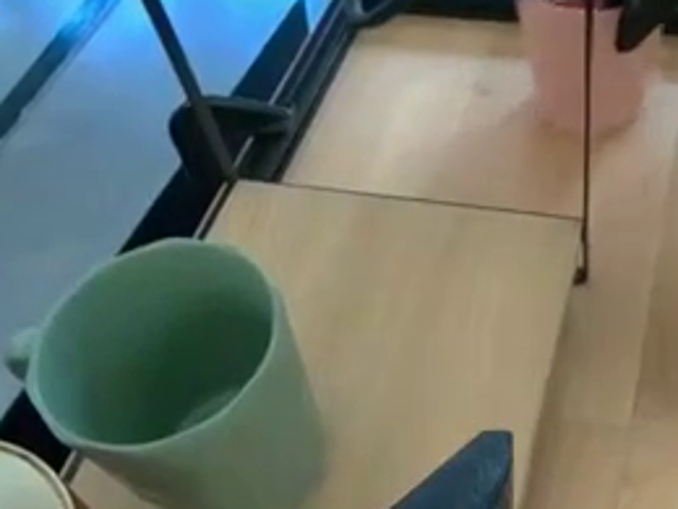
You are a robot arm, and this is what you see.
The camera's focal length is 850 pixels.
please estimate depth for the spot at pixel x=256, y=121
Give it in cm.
55.4 cm from the camera.
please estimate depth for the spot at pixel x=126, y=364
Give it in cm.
34.9 cm from the camera.
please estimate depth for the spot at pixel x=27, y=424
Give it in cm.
47.1 cm from the camera.
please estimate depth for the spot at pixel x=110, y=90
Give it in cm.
198.9 cm from the camera.
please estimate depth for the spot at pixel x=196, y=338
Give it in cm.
35.9 cm from the camera.
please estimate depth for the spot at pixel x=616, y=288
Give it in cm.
44.4 cm from the camera.
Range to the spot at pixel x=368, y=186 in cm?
It's 53.2 cm away.
